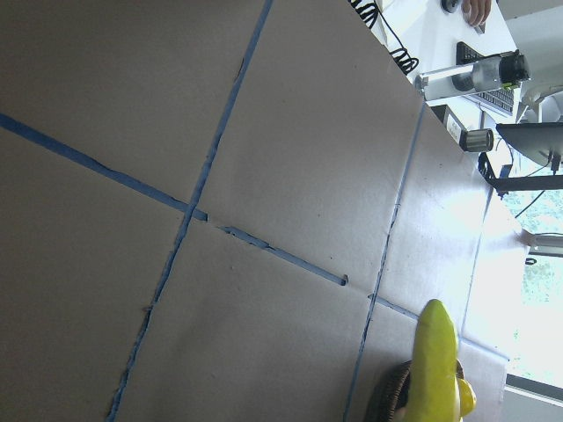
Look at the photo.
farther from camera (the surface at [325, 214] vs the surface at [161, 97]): the surface at [325, 214]
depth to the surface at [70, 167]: 36.0 cm
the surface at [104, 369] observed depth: 38.5 cm
